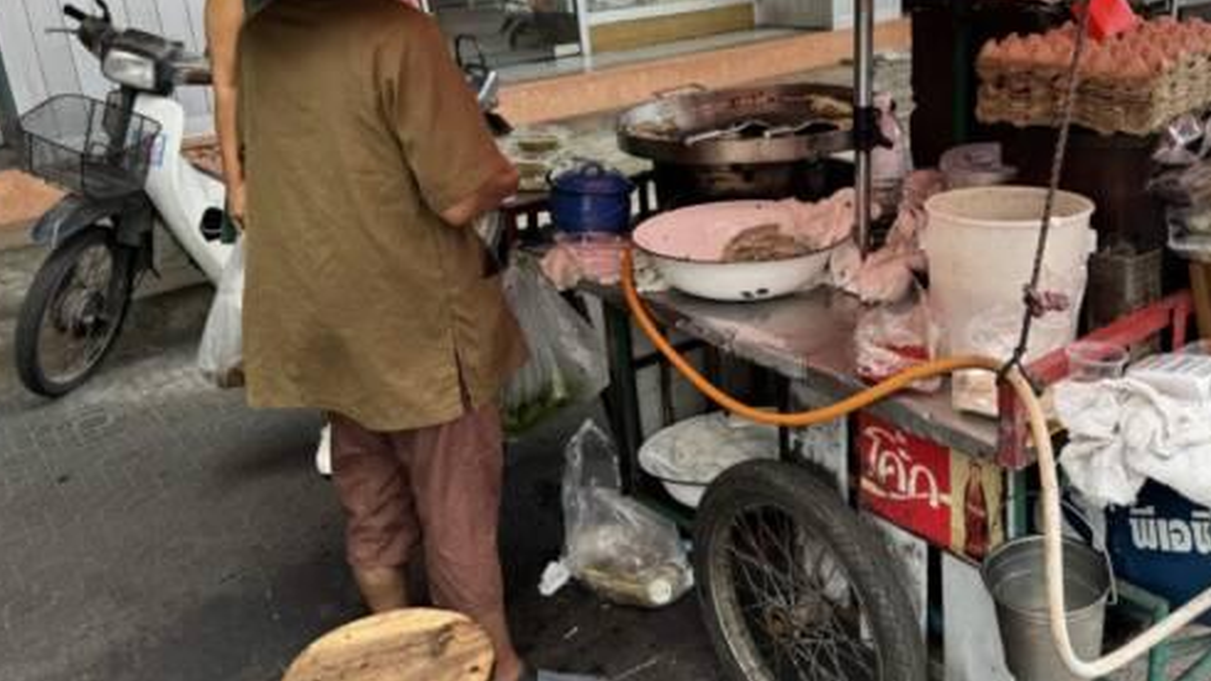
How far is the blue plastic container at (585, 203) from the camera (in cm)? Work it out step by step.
Endpoints: (547, 202), (632, 202)
Actual size ~ 22.4 cm
Size in the image = 632 - 547 = 85 px
Focal length ~ 1160 px
Distance from the camera = focal length * actual size / size in the image = 1160 * 22.4 / 85 = 305.7 cm
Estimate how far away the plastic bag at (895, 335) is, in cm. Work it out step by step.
Endpoints: (853, 350), (935, 326)
Actual size ~ 17.0 cm
Size in the image = sqrt((935 - 853)**2 + (350 - 326)**2) = 85 px
Distance from the camera = focal length * actual size / size in the image = 1160 * 17.0 / 85 = 232.0 cm
